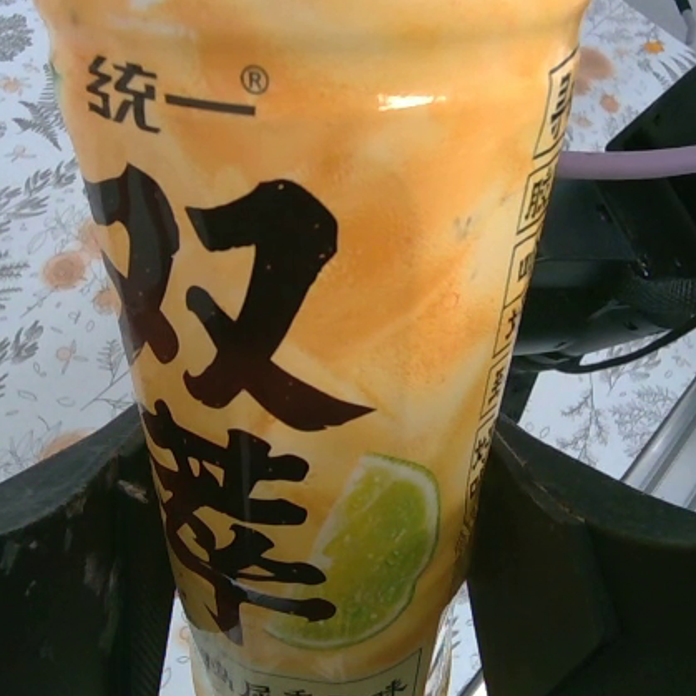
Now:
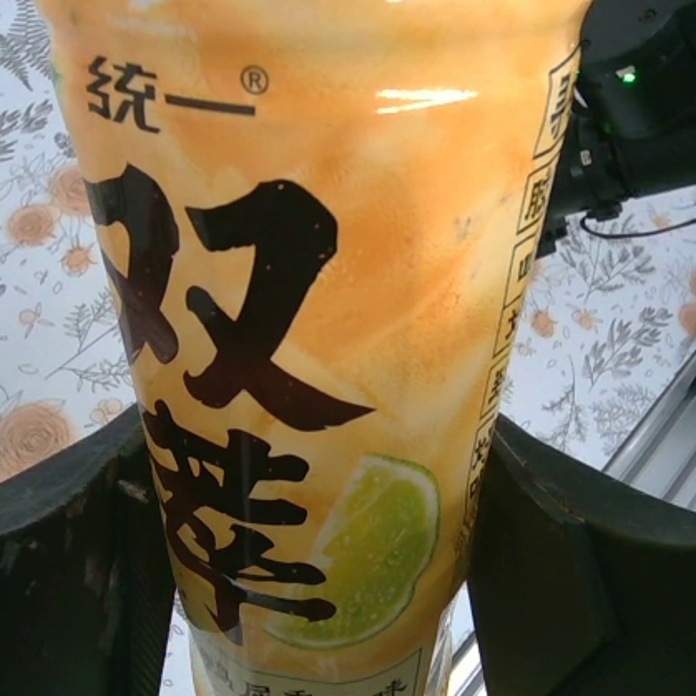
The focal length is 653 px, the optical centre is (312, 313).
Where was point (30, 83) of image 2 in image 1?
[59, 144]
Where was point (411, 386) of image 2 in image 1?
moved
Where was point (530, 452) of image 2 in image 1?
on the gripper
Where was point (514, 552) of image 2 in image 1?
on the gripper
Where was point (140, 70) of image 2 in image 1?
on the gripper
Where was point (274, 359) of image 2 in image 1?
moved
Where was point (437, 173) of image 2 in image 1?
moved
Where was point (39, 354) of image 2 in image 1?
[75, 387]
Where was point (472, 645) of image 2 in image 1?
hidden
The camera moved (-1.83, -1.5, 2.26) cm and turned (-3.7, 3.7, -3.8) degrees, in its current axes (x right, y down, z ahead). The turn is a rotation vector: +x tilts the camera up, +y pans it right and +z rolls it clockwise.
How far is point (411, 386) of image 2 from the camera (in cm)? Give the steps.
In image 1: it moved, so can't triangulate
Depth ≈ 7.9 cm
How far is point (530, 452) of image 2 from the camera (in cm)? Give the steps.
In image 1: it moves with the camera, so can't triangulate
Depth ≈ 10.3 cm
